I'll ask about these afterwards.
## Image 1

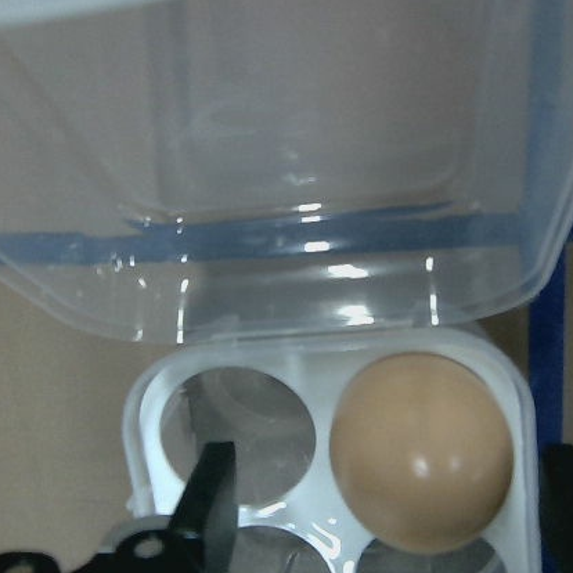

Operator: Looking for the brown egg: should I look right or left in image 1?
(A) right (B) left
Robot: A
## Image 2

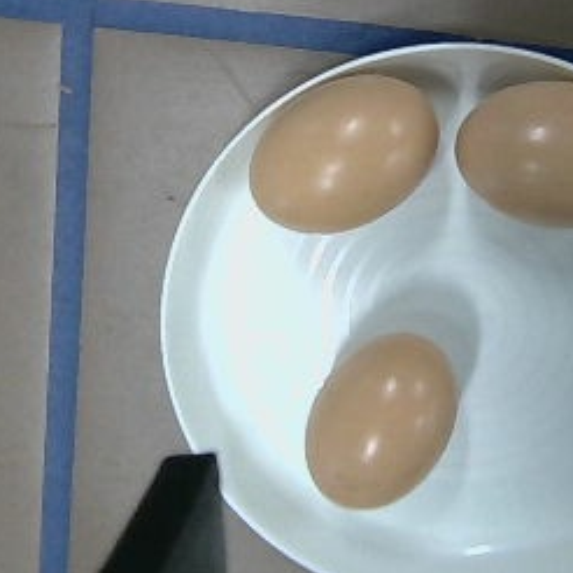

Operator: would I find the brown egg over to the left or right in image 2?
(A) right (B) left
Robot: A
